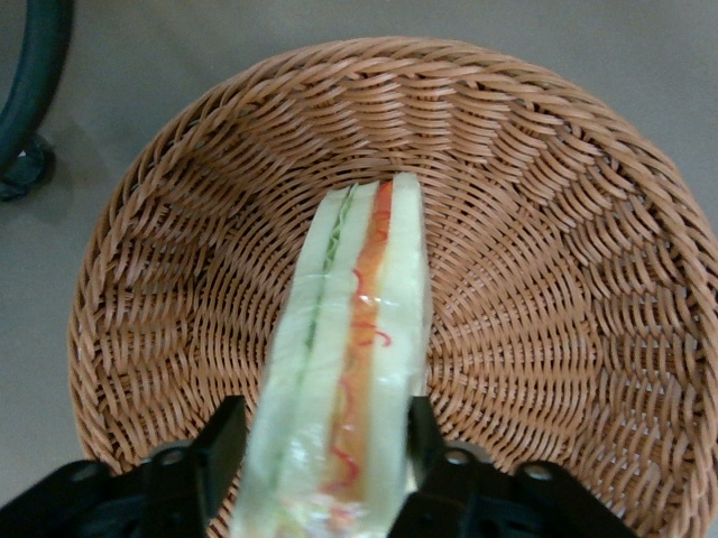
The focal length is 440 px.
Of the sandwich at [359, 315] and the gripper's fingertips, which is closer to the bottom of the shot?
the gripper's fingertips
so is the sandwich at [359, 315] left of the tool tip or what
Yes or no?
no
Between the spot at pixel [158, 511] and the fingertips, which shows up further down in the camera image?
the spot at pixel [158, 511]
